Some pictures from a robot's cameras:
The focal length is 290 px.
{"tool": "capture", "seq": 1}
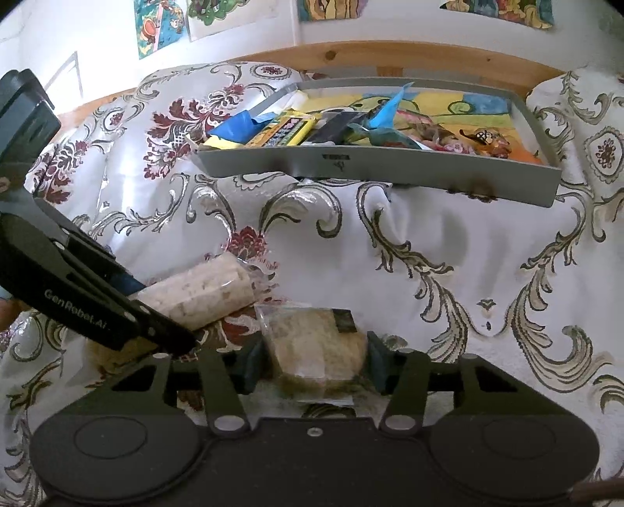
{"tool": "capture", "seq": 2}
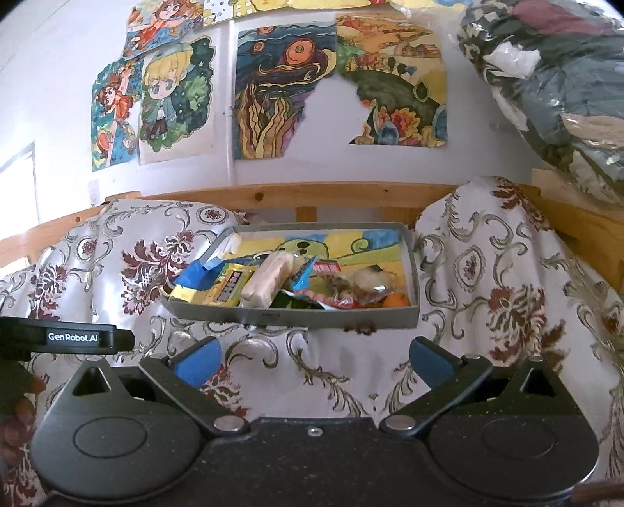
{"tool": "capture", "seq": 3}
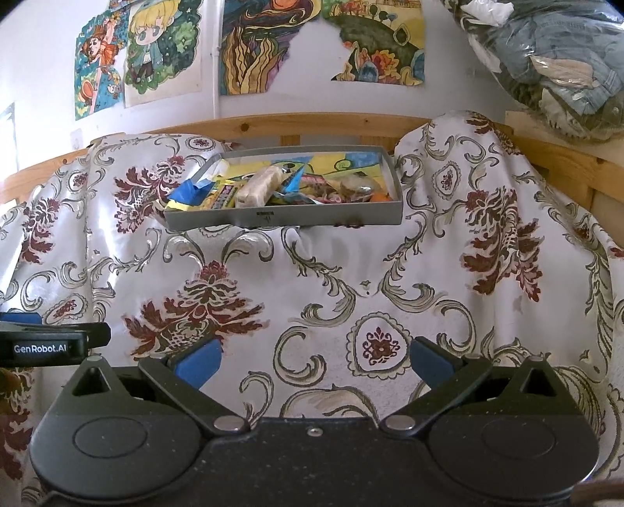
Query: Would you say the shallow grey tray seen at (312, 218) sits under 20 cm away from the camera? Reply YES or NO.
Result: NO
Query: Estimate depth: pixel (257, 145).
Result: Measured from the camera, pixel (257, 145) is 64.0 cm away.
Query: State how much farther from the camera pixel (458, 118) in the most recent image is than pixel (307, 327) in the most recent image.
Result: Subtracting the depth of pixel (307, 327) in the most recent image from that of pixel (458, 118) in the most recent image gives 18.7 cm.
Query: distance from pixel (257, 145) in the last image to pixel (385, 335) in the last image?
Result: A string stretched from pixel (257, 145) in the last image to pixel (385, 335) in the last image would measure 55.7 cm.
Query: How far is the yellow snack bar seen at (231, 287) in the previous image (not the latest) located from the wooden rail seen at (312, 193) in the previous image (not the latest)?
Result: Going straight from the yellow snack bar seen at (231, 287) in the previous image (not the latest) to the wooden rail seen at (312, 193) in the previous image (not the latest) covers 30.4 cm.
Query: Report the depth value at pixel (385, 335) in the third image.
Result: Pixel (385, 335) in the third image lies at roughly 26.0 cm from the camera.
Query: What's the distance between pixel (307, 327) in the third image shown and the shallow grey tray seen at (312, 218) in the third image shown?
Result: A string stretched from pixel (307, 327) in the third image shown to the shallow grey tray seen at (312, 218) in the third image shown would measure 16.0 cm.
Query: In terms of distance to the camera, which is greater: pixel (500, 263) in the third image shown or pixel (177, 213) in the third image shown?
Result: Checking pixel (500, 263) in the third image shown against pixel (177, 213) in the third image shown, the farther from the camera turns out to be pixel (177, 213) in the third image shown.
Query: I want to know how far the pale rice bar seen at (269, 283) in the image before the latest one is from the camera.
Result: The range from the camera to the pale rice bar seen at (269, 283) in the image before the latest one is 38.5 cm.
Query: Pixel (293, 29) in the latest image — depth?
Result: Pixel (293, 29) in the latest image lies at roughly 54.7 cm from the camera.
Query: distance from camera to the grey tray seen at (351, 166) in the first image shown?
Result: From where the picture was taken, the grey tray seen at (351, 166) in the first image shown is about 22.4 cm away.
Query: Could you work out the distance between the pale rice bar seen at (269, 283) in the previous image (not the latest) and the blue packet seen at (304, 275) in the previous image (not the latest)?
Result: The real-world distance between the pale rice bar seen at (269, 283) in the previous image (not the latest) and the blue packet seen at (304, 275) in the previous image (not the latest) is approximately 4.8 cm.
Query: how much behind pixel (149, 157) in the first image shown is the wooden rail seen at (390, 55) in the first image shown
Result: With pixel (149, 157) in the first image shown set to zero depth, the wooden rail seen at (390, 55) in the first image shown sits at 7.5 cm.
